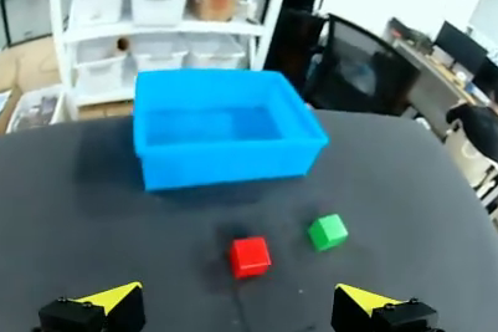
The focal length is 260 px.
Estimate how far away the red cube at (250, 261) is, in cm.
26.0
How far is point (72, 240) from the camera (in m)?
0.235
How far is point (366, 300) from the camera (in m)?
0.078
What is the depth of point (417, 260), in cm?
31.7
